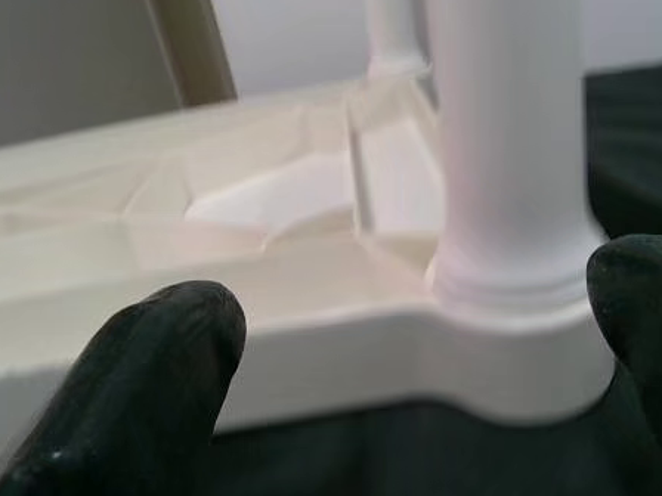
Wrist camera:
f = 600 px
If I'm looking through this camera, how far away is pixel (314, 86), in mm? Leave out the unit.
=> 468
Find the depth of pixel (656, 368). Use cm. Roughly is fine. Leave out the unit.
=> 8
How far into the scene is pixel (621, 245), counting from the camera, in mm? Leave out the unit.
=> 98
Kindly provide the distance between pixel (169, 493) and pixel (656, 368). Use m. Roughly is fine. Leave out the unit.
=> 0.07
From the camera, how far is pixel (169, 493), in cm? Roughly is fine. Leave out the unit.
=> 7
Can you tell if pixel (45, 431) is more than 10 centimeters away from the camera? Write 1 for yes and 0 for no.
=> 0
